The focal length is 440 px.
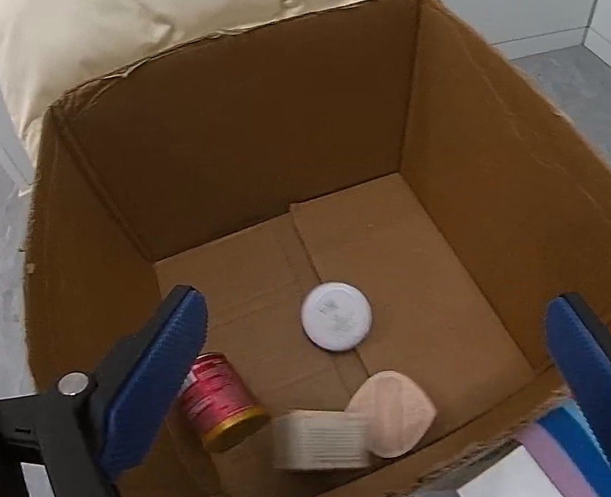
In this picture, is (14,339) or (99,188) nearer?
(99,188)

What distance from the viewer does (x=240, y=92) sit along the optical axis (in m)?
0.305

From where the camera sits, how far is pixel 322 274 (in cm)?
40.2

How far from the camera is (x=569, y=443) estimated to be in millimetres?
263

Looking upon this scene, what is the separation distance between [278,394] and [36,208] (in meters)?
0.235

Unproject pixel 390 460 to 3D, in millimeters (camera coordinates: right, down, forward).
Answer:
(59, 166, 307)

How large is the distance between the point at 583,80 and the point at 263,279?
4.170 feet

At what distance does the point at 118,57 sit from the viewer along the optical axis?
15.06 inches

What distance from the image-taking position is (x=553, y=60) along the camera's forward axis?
1.175m

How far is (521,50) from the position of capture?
1171 millimetres

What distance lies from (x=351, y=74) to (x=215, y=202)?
16.7cm

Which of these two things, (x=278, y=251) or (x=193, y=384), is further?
(x=278, y=251)

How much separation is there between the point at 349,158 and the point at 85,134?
242 millimetres

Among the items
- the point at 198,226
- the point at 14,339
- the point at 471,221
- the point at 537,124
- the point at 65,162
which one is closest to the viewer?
the point at 537,124

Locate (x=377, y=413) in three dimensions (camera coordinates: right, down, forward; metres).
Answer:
(0.051, 0.128, 0.319)

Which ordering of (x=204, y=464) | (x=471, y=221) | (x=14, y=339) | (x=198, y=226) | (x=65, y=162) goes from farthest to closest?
1. (x=14, y=339)
2. (x=198, y=226)
3. (x=471, y=221)
4. (x=204, y=464)
5. (x=65, y=162)

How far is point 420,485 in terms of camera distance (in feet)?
0.430

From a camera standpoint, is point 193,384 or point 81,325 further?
point 193,384

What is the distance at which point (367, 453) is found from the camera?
1.031 feet

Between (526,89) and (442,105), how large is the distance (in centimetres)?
10.7

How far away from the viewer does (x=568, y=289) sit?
25.7 centimetres

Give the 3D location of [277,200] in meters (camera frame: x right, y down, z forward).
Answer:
(-0.027, -0.046, 0.425)

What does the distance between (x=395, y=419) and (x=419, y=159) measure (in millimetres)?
240
